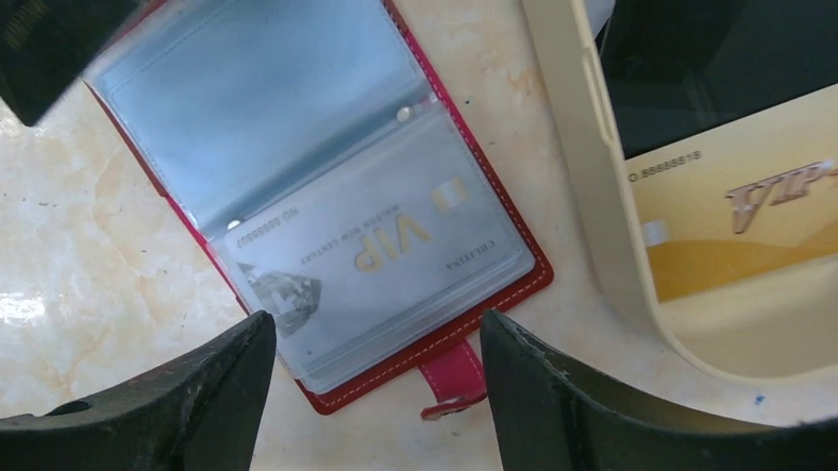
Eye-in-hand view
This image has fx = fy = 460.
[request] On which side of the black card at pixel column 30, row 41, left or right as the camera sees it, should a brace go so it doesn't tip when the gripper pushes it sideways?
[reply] left
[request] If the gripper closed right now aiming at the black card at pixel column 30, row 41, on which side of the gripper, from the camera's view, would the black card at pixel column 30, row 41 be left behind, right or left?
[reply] left
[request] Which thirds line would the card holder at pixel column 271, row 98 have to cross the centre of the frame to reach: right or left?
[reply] right
